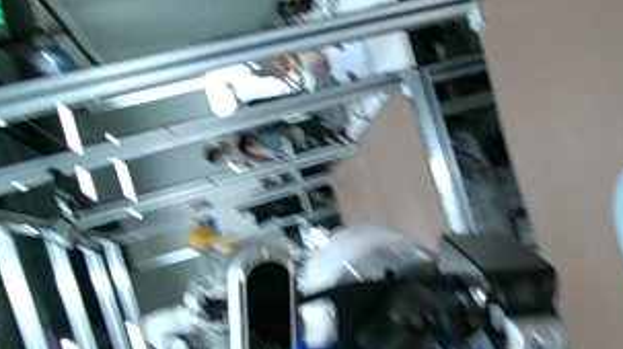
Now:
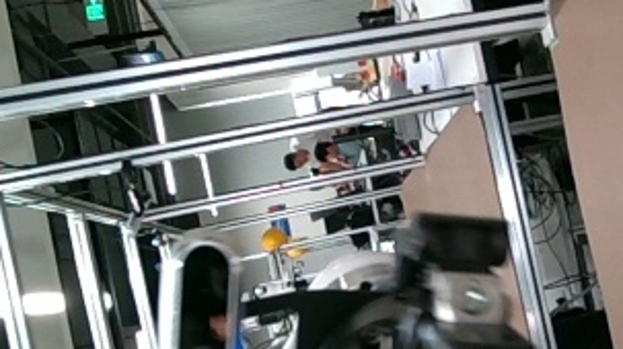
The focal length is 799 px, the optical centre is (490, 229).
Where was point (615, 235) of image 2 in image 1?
[555, 208]
